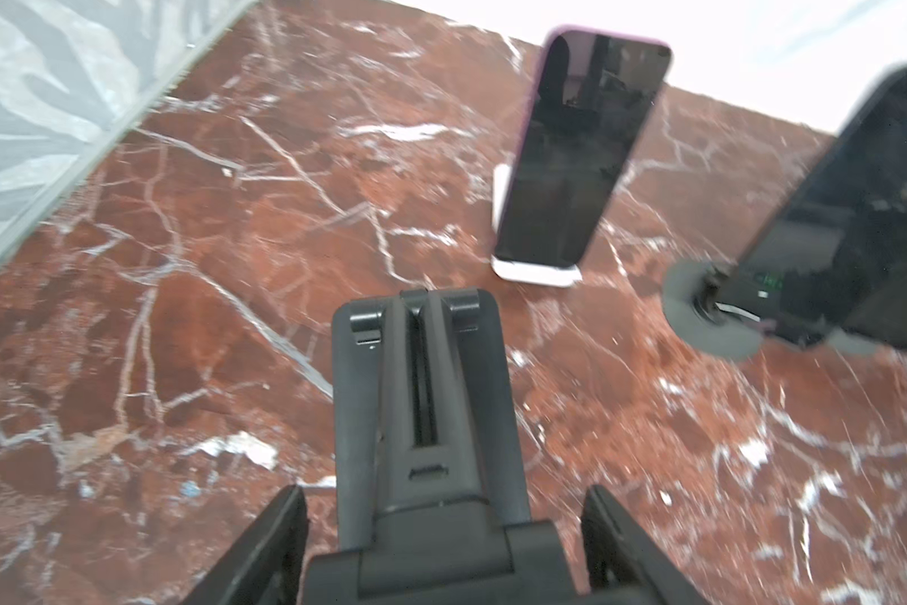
Question: Suppose the purple-edged phone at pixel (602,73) moved straight down the image without any sideways drift. Would it end up in the right half of the frame?
Answer: Yes

Question: If the photo were flipped vertically, which side would the purple-edged phone be on, left or right?
Answer: Right

